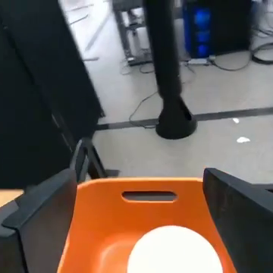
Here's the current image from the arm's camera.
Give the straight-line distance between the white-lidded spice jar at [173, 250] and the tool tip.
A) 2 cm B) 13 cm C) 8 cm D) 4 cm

D

